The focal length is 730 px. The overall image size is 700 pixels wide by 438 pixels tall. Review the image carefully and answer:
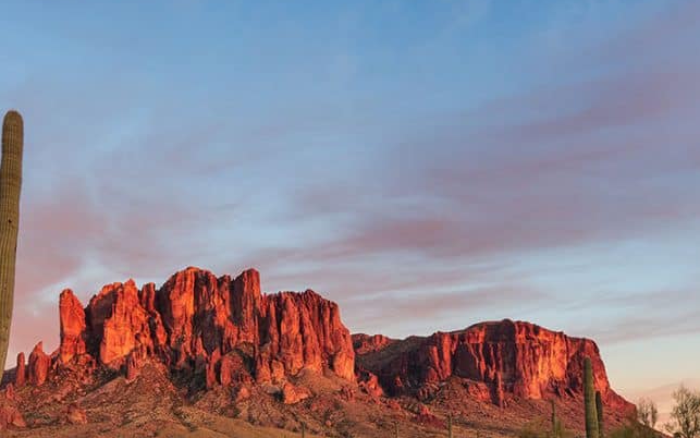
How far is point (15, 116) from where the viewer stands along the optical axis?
32.9 feet

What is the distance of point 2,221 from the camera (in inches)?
364

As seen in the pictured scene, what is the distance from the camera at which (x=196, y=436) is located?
74.5m

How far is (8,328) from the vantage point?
28.9 ft

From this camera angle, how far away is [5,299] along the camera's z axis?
29.2 feet

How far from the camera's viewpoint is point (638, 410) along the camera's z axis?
65.1 feet
